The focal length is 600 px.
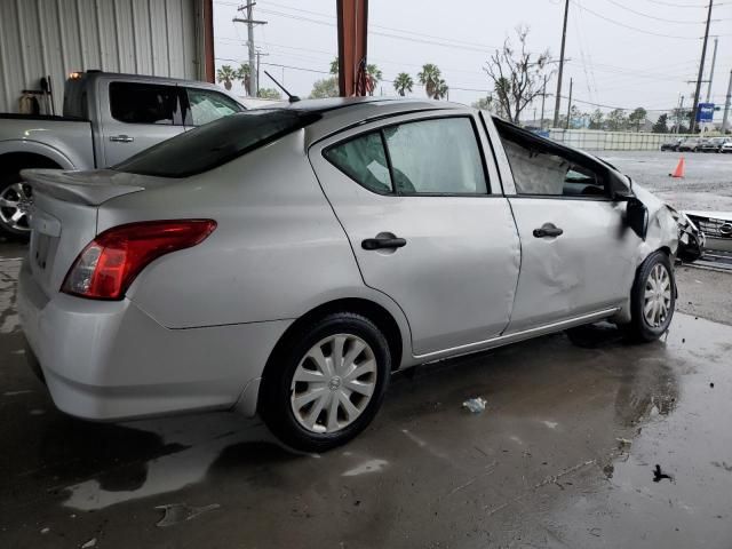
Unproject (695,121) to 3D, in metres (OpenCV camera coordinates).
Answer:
(34.98, -16.19, 63.31)

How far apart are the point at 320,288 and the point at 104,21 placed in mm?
11222

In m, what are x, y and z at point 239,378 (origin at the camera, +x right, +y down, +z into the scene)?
(-0.49, 0.40, 2.33)

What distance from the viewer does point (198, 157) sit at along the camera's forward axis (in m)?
2.62

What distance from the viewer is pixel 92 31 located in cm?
1124

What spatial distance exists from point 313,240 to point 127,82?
5610 mm

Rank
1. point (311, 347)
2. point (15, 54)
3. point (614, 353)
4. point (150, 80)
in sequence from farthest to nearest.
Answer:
1. point (15, 54)
2. point (150, 80)
3. point (614, 353)
4. point (311, 347)

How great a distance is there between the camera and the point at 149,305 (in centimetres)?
209

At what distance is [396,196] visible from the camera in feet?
8.83

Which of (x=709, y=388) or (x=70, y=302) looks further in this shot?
(x=709, y=388)

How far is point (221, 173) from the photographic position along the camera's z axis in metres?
2.35

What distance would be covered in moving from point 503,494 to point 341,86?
772cm

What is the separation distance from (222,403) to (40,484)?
0.81 meters

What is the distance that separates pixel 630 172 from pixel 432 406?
2057cm

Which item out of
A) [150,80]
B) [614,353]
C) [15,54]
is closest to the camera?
[614,353]

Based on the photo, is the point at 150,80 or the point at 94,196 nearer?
the point at 94,196

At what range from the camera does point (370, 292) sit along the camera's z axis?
2566 millimetres

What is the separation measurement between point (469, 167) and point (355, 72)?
6.48 metres

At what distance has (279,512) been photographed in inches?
88.8

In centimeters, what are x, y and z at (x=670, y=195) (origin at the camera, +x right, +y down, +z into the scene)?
(716, -187, 1402)

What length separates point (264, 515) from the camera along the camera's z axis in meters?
2.24

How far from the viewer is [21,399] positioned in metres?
3.12

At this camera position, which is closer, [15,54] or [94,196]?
[94,196]
